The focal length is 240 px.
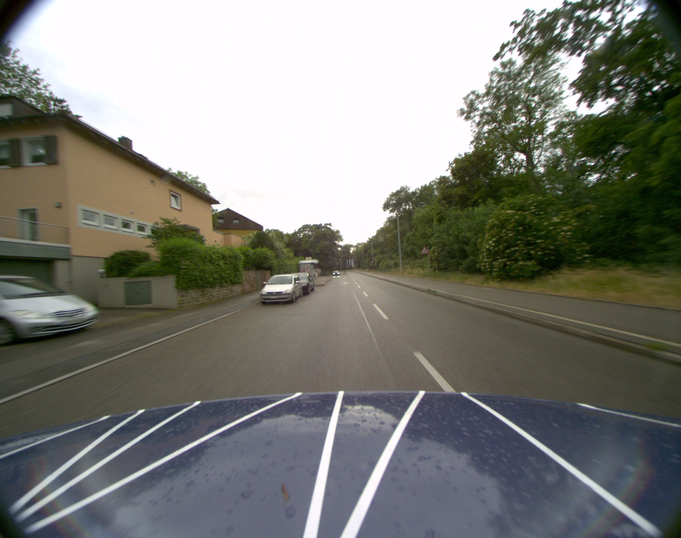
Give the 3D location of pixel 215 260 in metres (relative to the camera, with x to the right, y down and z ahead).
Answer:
(-7.06, -0.63, 13.33)

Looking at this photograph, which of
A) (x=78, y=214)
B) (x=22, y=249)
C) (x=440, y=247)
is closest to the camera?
(x=22, y=249)

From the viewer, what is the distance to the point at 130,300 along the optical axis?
35.8 feet

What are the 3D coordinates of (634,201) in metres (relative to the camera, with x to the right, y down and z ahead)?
(15.01, -3.62, 12.27)

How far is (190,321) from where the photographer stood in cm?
836

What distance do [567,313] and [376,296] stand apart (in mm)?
8217

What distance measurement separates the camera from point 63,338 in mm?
6387

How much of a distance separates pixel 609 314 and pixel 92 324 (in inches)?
558

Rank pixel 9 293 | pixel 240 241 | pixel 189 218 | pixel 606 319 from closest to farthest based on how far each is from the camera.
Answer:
pixel 606 319, pixel 9 293, pixel 189 218, pixel 240 241

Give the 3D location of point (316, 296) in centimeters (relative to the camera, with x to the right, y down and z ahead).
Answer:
(-158, 158, 1494)

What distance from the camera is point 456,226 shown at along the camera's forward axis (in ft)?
67.7

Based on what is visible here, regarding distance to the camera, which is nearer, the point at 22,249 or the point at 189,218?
the point at 22,249

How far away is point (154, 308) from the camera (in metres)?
10.9

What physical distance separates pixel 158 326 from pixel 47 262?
284 inches

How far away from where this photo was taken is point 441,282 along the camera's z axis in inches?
751

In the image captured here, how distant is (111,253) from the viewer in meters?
12.8

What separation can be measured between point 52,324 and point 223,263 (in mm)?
8746

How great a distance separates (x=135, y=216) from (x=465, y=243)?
76.5 ft

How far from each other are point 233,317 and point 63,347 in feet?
13.7

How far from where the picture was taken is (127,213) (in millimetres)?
13852

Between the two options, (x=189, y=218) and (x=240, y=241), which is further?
(x=240, y=241)

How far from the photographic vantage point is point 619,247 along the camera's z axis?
1431 cm

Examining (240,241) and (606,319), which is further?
(240,241)
